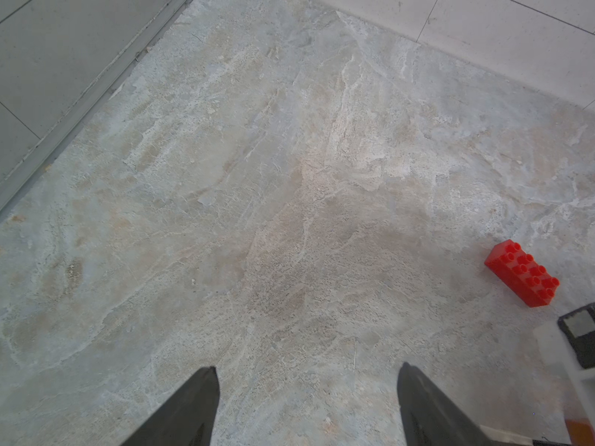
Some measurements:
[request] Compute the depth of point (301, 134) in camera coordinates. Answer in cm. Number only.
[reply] 29.5
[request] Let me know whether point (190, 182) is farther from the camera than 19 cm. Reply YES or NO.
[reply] YES
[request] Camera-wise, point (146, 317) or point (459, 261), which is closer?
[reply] point (146, 317)
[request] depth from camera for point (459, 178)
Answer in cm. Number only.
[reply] 30.1
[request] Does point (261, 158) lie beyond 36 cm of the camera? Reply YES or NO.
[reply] NO
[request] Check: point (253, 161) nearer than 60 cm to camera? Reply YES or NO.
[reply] YES
